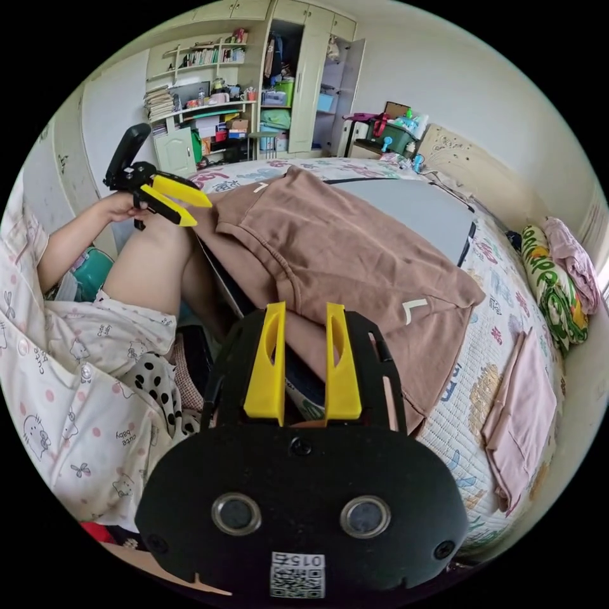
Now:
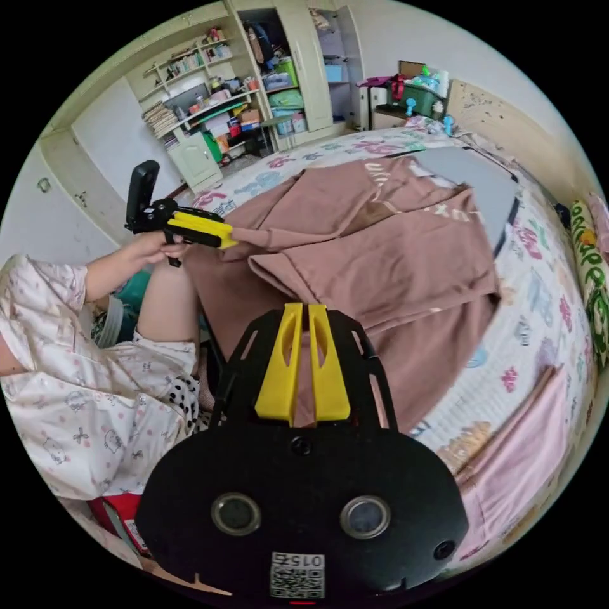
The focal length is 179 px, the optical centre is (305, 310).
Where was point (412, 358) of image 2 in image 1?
[432, 307]
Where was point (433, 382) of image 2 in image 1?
[450, 328]
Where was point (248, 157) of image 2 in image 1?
[226, 165]
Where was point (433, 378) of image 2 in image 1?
[449, 325]
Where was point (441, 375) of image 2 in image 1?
[453, 323]
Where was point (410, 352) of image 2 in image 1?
[430, 303]
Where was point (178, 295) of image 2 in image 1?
[166, 254]
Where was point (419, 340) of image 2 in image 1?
[433, 295]
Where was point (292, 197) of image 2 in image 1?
[303, 187]
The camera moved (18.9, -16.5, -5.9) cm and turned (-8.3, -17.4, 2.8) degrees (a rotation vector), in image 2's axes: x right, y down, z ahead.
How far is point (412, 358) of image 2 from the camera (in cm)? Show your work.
Match in image 1: (432, 307)
Lens distortion: too large to triangulate
Depth ≈ 31.5 cm
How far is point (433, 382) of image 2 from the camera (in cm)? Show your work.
Match in image 1: (450, 328)
Lens distortion: too large to triangulate
Depth ≈ 29.5 cm
